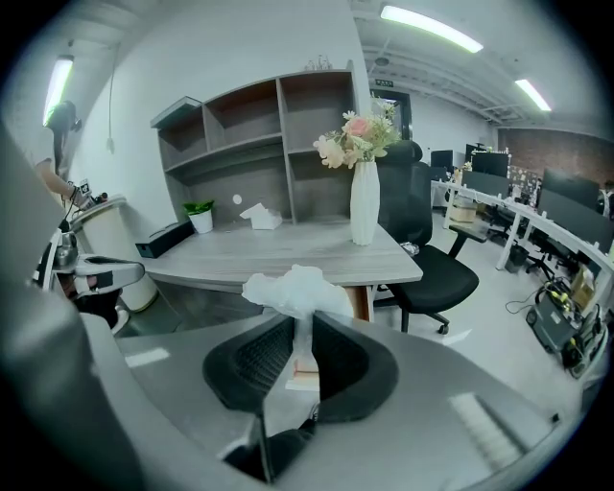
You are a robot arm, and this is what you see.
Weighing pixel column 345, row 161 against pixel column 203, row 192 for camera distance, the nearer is pixel column 345, row 161.
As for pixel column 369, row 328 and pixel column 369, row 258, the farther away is pixel column 369, row 258.
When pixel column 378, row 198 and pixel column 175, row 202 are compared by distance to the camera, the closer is pixel column 378, row 198.
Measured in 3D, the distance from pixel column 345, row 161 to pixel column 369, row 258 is 22 cm.
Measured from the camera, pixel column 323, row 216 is 64 cm away.
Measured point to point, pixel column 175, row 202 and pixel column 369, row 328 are 90 cm apart.
